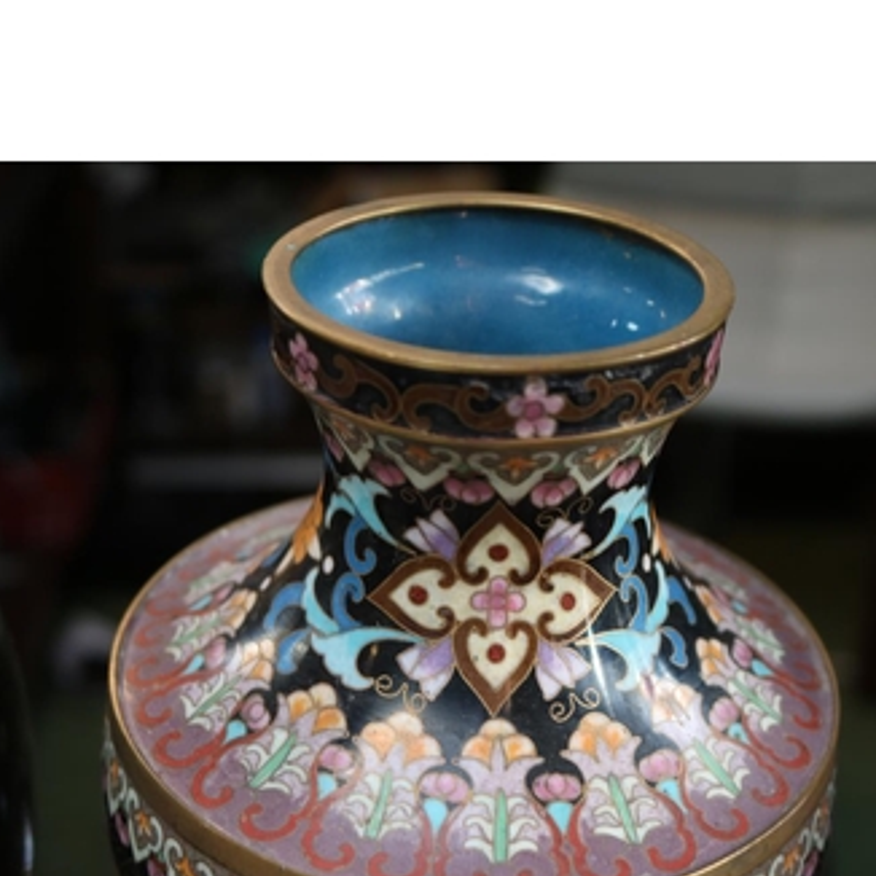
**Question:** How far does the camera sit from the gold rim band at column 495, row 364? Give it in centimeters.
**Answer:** 46.6 cm

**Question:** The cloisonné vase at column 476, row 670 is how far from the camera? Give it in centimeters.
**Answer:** 50.2 cm

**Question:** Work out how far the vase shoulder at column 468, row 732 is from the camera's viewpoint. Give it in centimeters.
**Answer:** 49.9 cm

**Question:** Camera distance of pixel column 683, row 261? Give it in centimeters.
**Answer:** 51.4 cm

